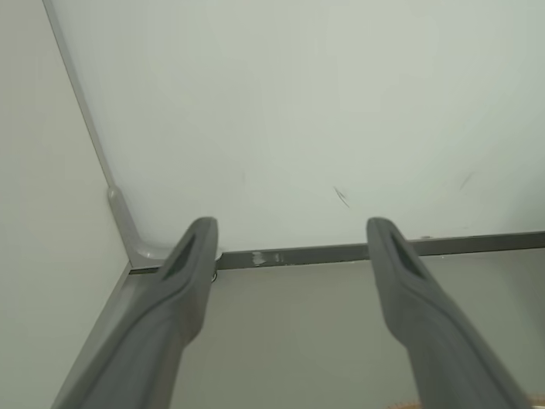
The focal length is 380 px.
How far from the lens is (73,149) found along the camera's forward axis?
27.40 inches

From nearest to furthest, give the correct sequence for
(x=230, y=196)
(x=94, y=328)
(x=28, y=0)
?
(x=28, y=0) → (x=94, y=328) → (x=230, y=196)

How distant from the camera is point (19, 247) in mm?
559

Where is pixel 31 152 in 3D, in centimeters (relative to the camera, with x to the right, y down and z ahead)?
(-36.7, -7.9, 59.1)

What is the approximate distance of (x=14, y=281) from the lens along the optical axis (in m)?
0.546

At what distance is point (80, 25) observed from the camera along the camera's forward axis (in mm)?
663

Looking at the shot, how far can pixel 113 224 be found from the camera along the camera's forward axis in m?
0.812

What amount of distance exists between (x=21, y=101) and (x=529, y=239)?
1.031 meters

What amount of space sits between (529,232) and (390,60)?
527 millimetres

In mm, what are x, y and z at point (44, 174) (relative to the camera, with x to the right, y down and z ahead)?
(-362, -48, 619)

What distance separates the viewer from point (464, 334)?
6.5cm

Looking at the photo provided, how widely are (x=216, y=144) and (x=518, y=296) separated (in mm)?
679

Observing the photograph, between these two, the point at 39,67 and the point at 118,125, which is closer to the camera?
the point at 39,67

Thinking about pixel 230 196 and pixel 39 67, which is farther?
pixel 230 196

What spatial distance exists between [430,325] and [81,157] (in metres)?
0.761

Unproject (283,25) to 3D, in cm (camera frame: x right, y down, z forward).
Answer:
(1.8, -31.2, 63.7)

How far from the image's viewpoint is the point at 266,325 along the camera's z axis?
767 mm

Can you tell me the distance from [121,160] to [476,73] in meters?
0.712

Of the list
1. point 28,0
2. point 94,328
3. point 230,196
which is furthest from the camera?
point 230,196

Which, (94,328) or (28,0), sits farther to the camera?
(94,328)

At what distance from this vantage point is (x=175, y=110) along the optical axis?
2.405ft

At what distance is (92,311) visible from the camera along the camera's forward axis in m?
0.721

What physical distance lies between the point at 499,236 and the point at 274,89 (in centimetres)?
60.8
